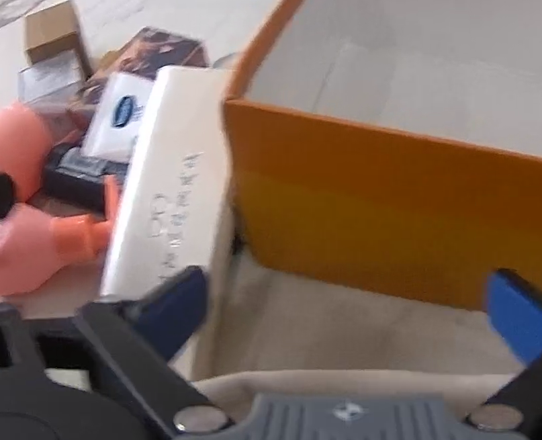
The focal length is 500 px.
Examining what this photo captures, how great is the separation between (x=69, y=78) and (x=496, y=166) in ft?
0.920

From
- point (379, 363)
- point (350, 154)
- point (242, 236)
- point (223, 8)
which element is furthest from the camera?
point (223, 8)

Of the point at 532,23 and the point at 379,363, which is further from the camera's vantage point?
the point at 532,23

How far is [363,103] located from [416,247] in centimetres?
15.2

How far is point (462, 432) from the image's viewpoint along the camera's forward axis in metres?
0.054

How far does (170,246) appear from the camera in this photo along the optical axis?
0.761ft

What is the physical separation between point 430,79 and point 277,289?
0.198 metres

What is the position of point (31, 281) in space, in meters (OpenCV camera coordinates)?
(-0.137, 0.038, 0.263)

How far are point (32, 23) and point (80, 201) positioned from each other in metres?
0.170

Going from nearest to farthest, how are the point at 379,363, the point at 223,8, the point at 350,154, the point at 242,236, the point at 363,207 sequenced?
the point at 350,154, the point at 363,207, the point at 379,363, the point at 242,236, the point at 223,8

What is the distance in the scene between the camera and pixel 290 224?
0.772 ft

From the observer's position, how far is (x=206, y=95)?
251mm

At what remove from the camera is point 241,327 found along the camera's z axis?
256 millimetres

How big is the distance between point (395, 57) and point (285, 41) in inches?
6.26

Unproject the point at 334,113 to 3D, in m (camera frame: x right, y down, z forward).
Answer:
(0.042, -0.072, 0.334)

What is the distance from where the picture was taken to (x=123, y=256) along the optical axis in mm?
235

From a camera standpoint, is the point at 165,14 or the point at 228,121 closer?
the point at 228,121

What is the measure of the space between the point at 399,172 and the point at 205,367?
0.128 metres

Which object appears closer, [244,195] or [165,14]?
[244,195]

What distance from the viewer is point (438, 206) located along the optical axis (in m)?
0.193

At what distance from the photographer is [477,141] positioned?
30.7 cm

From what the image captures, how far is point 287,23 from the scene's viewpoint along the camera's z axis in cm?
23.5

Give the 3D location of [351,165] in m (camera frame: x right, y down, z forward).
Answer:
(0.031, -0.021, 0.192)
